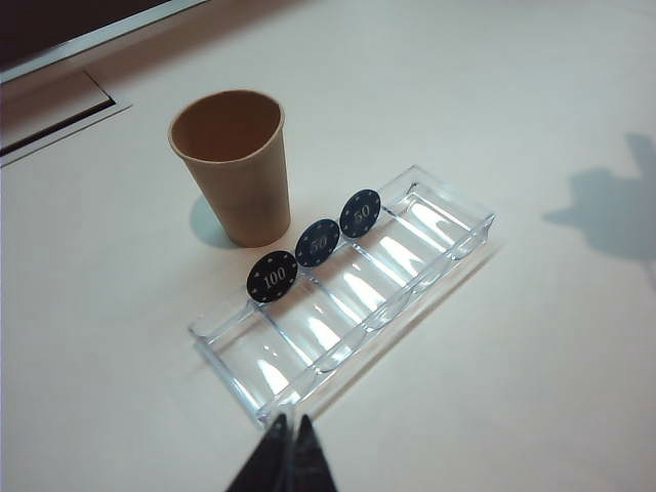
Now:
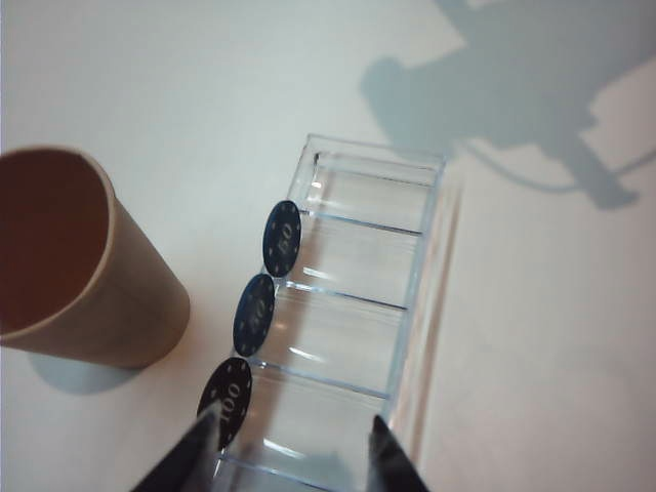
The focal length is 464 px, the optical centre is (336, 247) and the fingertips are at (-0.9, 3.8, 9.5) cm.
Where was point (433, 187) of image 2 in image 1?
[473, 229]
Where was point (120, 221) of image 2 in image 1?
[277, 140]
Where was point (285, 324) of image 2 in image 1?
[334, 265]
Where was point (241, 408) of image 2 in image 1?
[279, 290]
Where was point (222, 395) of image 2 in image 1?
[273, 267]
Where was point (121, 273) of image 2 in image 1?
[262, 166]
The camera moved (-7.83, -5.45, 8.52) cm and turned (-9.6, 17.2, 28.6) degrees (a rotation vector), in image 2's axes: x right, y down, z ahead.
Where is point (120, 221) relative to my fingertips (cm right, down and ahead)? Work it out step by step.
Same point in image 1: (277, 140)
Lens distortion: small
Without the rotation = (277, 140) rotated by (9.6, -17.2, -28.6) degrees = (49, 127)
Disparity in y = 127 - 221 = -94 px
Pixels from centre = 127 - 247 = -120 px
Depth = (focal length × move down - pixels from centre × move ahead) / disparity = (464 × (-5.45) - (-120) × 8.52) / (-94) = (-2528.8 - (-1022.4)) / (-94) = -1506.4 / (-94) = 16.0 cm
Right of the camera = (x - centre x) × depth / focal length = (120 - 336) × 16.0 / 464 = -7.4 cm
Down from the camera = (y - centre y) × depth / focal length = (221 - 247) × 16.0 / 464 = -0.9 cm
From the fingertips = (right, down, depth) - fingertips = (-7.4, -0.9, 16.0) - (-0.9, 3.8, 9.5) = (-6.5, -4.7, 6.5) cm
Would closing now pinch that exact spot? no
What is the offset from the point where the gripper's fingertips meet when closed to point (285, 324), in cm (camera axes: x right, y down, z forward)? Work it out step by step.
Same point in image 1: (334, 265)
Lens distortion: small
Without the rotation = (334, 265) rotated by (9.6, -17.2, -28.6) degrees = (185, 223)
Disparity in y = 223 - 324 = -101 px
Pixels from centre = 223 - 247 = -24 px
Depth = (focal length × move down - pixels from centre × move ahead) / disparity = (464 × (-5.45) - (-24) × 8.52) / (-101) = (-2528.8 - (-204.48)) / (-101) = -2324.32 / (-101) = 23.0 cm
Right of the camera = (x - centre x) × depth / focal length = (285 - 336) × 23.0 / 464 = -2.5 cm
Down from the camera = (y - centre y) × depth / focal length = (324 - 247) × 23.0 / 464 = 3.8 cm
From the fingertips = (right, down, depth) - fingertips = (-2.5, 3.8, 23.0) - (-0.9, 3.8, 9.5) = (-1.6, 0.0, 13.5) cm
Would closing now pinch that exact spot? no
